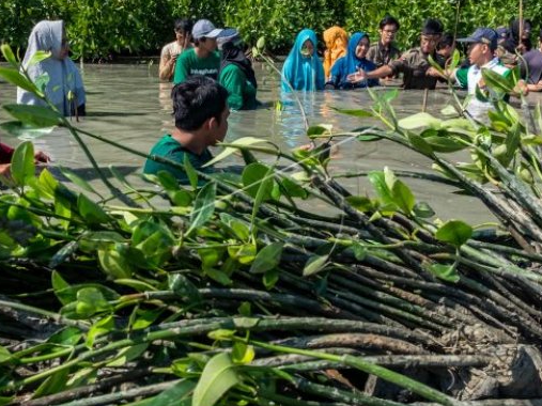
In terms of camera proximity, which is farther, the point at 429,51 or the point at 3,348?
the point at 429,51

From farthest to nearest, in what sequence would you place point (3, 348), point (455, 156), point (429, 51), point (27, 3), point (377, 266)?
point (27, 3)
point (429, 51)
point (455, 156)
point (377, 266)
point (3, 348)

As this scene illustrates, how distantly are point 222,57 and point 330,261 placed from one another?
730 centimetres

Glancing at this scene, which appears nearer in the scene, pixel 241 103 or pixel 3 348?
pixel 3 348

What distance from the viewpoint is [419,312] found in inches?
78.5

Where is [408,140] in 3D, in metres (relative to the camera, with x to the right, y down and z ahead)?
(0.31, -0.14, 2.04)

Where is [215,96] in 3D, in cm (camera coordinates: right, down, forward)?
(-23, -44, 381)

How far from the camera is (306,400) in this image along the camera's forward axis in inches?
70.9

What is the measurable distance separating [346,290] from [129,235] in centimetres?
49

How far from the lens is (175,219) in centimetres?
202

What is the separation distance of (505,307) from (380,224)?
1.14 ft

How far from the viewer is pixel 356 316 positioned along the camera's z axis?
1976mm

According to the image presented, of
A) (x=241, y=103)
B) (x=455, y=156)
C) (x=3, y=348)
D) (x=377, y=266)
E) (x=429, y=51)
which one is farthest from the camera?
(x=429, y=51)

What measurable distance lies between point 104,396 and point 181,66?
23.5 feet

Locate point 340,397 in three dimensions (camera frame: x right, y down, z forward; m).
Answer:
(0.13, 0.36, 1.69)

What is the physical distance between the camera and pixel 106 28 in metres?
16.8

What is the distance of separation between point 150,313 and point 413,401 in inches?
22.3

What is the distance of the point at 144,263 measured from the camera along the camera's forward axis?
1824mm

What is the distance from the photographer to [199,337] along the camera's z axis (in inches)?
72.4

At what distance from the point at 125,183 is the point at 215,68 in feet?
22.2

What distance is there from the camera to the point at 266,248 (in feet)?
5.92

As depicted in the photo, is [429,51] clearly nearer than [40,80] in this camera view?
No

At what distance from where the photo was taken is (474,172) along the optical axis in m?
2.45
